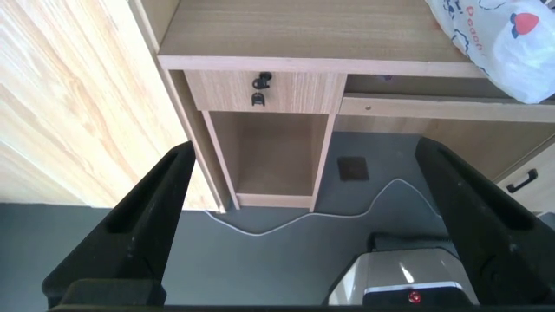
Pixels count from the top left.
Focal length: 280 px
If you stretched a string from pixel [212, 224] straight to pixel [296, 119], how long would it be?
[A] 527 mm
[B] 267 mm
A
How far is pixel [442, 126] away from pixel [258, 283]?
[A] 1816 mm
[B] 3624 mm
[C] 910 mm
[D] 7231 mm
C
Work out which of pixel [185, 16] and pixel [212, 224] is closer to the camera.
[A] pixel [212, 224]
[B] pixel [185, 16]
B
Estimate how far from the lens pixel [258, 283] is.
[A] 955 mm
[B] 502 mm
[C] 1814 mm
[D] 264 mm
A
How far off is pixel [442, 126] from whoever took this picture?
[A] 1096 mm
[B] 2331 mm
A
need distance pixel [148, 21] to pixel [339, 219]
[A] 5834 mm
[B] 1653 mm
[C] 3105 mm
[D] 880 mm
D
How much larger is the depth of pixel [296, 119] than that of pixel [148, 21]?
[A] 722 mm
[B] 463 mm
A
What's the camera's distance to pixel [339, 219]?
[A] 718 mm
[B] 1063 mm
B
